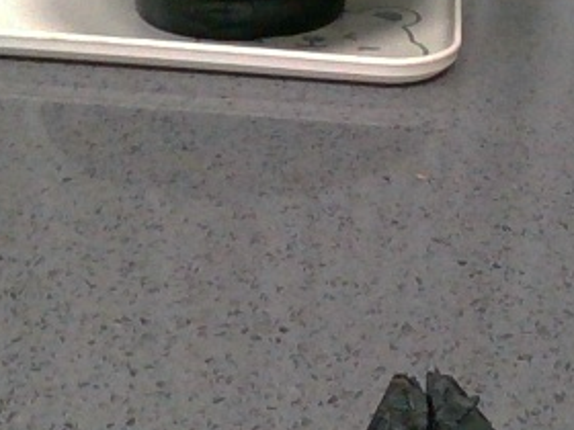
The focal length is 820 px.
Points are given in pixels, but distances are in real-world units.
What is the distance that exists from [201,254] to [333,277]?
4.3 cm

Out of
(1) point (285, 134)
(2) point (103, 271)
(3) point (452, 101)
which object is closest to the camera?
(2) point (103, 271)

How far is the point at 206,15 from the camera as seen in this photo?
0.390 meters

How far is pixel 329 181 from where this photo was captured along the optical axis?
299 millimetres

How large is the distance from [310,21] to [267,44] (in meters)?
0.026

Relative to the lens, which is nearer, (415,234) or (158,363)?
(158,363)

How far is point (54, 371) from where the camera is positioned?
0.215m

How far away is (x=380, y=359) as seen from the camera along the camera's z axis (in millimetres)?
218

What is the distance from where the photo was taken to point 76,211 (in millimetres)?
282

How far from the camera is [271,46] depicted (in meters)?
0.397

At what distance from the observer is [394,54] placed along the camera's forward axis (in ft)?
1.274

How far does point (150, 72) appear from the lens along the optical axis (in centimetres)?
38.5

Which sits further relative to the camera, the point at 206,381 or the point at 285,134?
the point at 285,134

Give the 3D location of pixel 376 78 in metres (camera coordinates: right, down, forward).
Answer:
(0.040, -0.061, 0.366)

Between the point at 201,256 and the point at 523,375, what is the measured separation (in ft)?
0.344

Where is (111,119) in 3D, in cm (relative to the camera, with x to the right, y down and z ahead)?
(-7.2, -4.0, 34.3)

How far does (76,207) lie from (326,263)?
91 millimetres

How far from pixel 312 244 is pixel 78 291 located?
0.241ft

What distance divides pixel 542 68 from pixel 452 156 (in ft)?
0.365

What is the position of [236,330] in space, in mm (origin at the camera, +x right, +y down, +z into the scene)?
(-14, 32, 228)

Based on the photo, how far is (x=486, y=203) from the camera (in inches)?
11.22

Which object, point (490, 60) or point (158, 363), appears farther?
point (490, 60)

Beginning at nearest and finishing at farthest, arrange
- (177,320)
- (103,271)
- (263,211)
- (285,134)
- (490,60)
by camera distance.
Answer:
(177,320) < (103,271) < (263,211) < (285,134) < (490,60)
